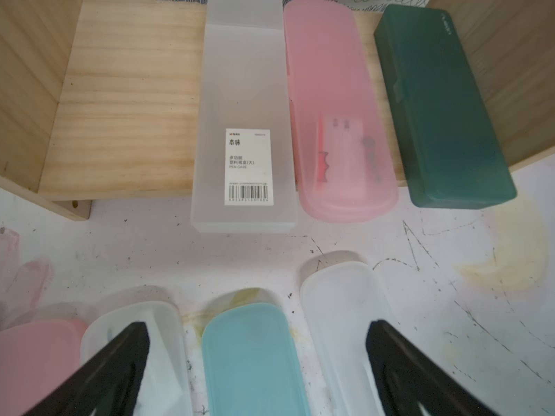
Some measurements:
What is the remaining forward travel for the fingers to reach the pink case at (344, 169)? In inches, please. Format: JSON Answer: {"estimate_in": 4.1}
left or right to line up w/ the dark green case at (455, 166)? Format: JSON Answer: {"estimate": "right"}
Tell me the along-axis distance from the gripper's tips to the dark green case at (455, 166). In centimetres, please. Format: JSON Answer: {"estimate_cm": 11.1}
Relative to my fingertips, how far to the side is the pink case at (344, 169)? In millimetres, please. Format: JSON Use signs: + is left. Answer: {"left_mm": -65}
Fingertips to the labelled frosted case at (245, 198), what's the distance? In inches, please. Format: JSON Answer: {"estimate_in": 3.1}
